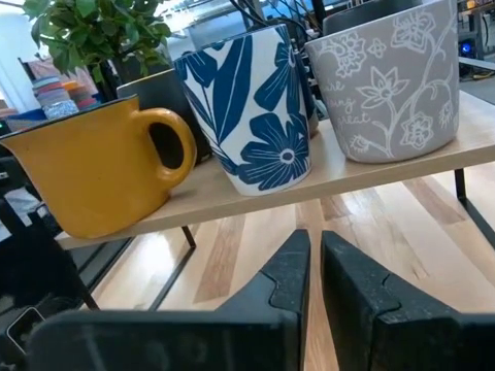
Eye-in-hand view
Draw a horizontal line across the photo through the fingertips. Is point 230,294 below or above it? Below.
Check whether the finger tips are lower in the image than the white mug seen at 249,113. Yes.
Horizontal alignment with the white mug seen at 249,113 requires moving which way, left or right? left
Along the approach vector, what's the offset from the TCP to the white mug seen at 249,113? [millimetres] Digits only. 133
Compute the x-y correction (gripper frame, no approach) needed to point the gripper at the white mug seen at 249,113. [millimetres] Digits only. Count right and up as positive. (-35, 23)
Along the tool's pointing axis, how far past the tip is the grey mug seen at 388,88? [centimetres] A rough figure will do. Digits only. 12
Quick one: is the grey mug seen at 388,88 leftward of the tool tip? No.
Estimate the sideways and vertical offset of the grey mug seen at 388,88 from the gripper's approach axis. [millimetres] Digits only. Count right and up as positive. (55, 41)
